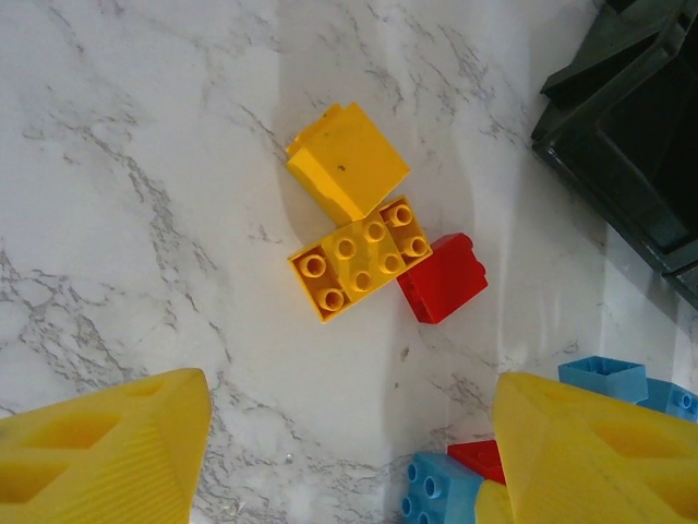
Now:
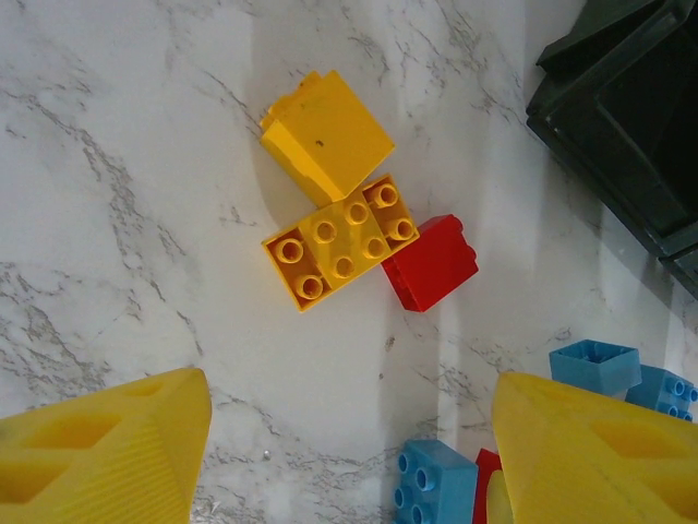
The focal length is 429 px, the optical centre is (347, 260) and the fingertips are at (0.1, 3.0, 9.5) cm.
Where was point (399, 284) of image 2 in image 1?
[413, 298]
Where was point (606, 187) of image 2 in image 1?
[609, 206]
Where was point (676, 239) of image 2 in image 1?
[678, 256]
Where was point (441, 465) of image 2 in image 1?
[449, 474]
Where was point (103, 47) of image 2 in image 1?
[148, 83]
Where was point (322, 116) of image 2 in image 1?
[344, 143]
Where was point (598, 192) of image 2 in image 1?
[601, 212]
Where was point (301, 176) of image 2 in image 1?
[324, 197]
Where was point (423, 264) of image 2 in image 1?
[436, 279]
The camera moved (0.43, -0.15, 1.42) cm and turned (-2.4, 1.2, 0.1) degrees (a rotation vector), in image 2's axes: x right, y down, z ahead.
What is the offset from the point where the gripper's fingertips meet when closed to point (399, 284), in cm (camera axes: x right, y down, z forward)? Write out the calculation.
In image 1: (413, 298)
Lens distortion: small
With the camera's turn undone = (413, 298) rotated by (2.4, -1.2, -0.1) degrees = (404, 280)
Parallax in x = 404 - 399 = 5 px, too small to triangulate
Depth by eye: about 20.0 cm
Right of the camera = (x - centre x) * depth / focal length = (399 - 347) * 20.0 / 429 = 2.4 cm
Down from the camera = (y - centre y) * depth / focal length = (284 - 260) * 20.0 / 429 = 1.1 cm
Offset = (right, down, depth) - fingertips = (2.4, 1.1, 20.0) - (0.1, 3.0, 9.5) = (2.3, -1.9, 10.5) cm
If I closed now, would that point be between the fingertips? no
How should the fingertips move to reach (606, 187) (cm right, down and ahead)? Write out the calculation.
In image 1: (609, 206)
Lens distortion: small
With the camera's turn undone = (609, 206) rotated by (2.4, -1.2, -0.1) degrees = (598, 188)
Parallax in x = 598 - 606 = -8 px, too small to triangulate
Depth by eye: about 21.9 cm
Right of the camera: about 13.4 cm
Down from the camera: about -3.8 cm
Offset = (right, down, depth) - fingertips = (13.4, -3.8, 21.9) - (0.1, 3.0, 9.5) = (13.3, -6.8, 12.4) cm
If I closed now, would that point be between the fingertips? no
